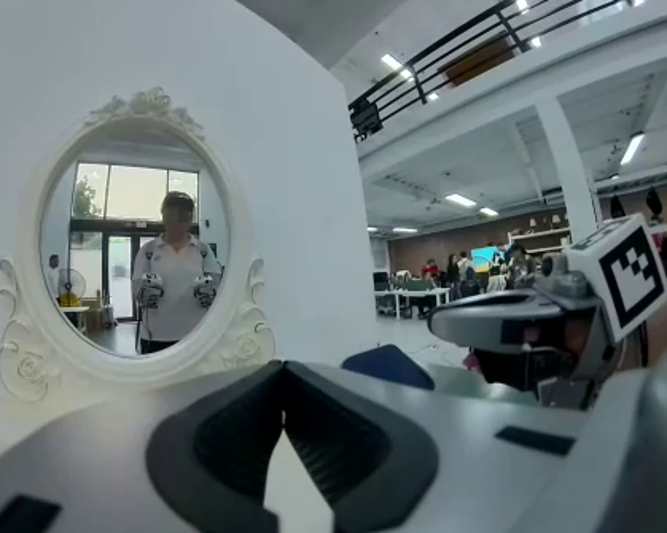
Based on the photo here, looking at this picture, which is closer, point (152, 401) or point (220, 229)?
point (152, 401)

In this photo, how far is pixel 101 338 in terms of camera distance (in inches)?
13.88

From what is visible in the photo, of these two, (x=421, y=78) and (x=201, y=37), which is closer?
(x=201, y=37)

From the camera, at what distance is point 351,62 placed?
3952mm

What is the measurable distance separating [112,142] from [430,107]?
9.278 ft

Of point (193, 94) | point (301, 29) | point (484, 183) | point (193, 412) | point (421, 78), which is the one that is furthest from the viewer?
point (484, 183)

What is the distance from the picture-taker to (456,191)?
15.873 feet

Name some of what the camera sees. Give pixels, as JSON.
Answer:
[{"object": "oval mirror", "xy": [136, 253]}]

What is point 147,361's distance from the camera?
0.406 metres

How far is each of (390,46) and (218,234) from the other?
537.1cm

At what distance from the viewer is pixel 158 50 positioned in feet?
1.329

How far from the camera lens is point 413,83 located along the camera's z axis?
2653 millimetres

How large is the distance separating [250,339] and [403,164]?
3062 mm

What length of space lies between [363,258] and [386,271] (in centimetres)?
520.6

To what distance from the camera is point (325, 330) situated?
2.509 feet

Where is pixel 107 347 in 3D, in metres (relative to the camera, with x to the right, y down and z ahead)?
(-0.459, 0.189, 0.359)

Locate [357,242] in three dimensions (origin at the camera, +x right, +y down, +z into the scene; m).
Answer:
(0.091, -0.089, 0.915)

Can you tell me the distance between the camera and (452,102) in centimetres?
206.0
